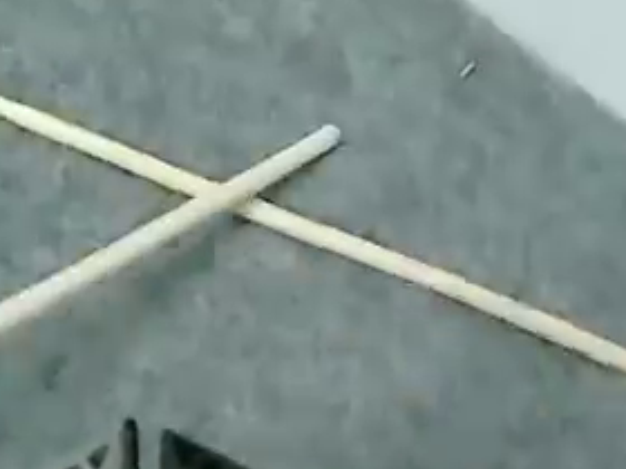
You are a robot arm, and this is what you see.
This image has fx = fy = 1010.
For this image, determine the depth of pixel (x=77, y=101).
251 millimetres.
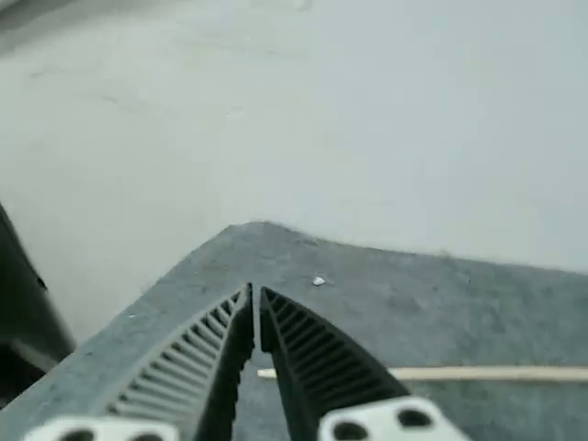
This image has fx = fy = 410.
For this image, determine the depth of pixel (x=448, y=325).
236 millimetres.
